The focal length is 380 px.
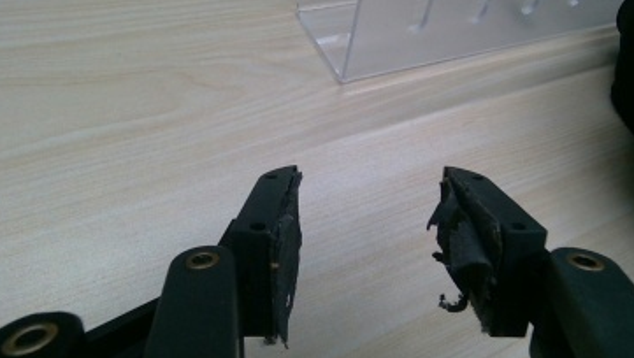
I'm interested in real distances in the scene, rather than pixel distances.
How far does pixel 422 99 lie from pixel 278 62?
0.081 m

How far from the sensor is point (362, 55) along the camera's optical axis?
18.8cm

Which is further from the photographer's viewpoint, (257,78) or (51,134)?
(257,78)

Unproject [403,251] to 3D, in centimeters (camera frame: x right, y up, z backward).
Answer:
(3.6, -3.0, -15.5)

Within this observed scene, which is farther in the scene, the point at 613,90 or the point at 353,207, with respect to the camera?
the point at 613,90

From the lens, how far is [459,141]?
191 millimetres

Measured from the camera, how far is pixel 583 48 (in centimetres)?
24.9

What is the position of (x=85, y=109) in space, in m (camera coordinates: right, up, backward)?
(-0.104, 0.031, -0.177)

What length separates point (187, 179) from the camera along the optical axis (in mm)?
163

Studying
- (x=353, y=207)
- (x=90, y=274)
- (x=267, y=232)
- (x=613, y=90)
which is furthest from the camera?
(x=613, y=90)

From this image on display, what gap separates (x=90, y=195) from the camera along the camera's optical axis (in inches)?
6.10

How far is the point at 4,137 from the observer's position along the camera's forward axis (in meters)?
0.165

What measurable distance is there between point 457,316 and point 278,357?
6.8 centimetres

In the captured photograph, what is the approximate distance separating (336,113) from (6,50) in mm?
162

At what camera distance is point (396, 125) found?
19.2 cm

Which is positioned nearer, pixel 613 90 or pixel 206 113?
pixel 206 113

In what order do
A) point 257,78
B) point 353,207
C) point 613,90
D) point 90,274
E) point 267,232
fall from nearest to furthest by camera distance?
1. point 267,232
2. point 90,274
3. point 353,207
4. point 257,78
5. point 613,90

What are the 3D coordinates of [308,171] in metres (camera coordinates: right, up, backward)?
(-0.004, 0.004, -0.172)

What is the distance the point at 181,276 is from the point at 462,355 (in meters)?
0.113

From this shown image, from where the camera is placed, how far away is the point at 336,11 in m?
0.233

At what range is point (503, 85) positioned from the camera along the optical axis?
0.218 meters

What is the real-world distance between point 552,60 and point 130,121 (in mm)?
249

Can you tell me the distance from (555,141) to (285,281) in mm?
183
